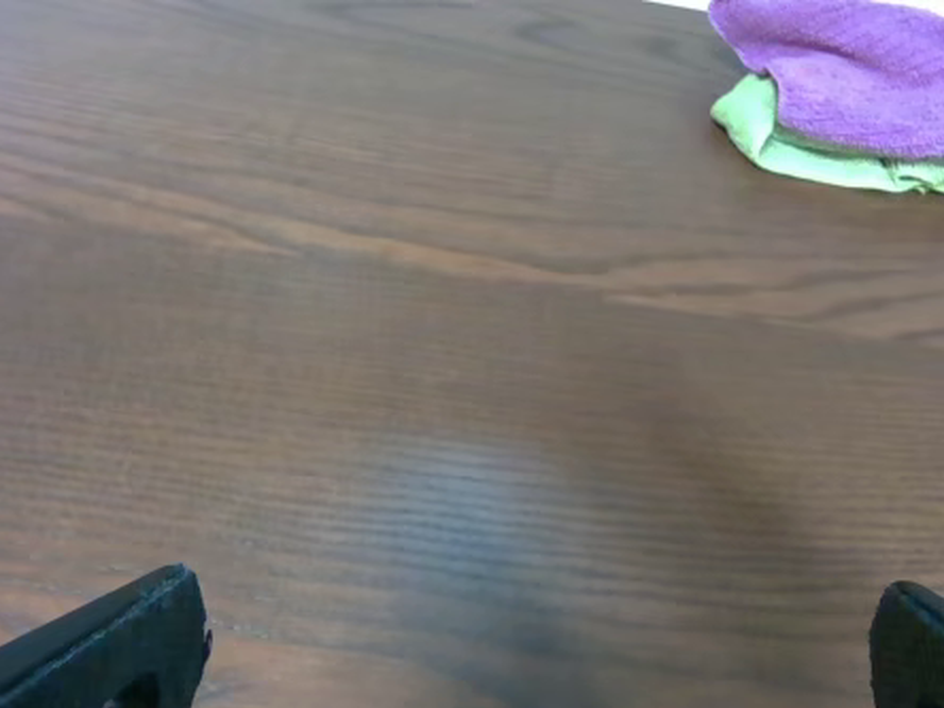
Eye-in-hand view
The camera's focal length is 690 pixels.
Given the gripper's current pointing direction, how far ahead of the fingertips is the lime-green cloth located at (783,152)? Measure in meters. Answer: 0.356m
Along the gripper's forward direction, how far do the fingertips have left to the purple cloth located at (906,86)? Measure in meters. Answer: 0.382m
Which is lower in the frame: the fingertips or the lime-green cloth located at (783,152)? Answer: the fingertips
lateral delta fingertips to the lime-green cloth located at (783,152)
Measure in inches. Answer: 5.7in right
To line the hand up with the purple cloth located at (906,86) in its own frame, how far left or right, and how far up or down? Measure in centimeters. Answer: 22.4cm right and 6.1cm up
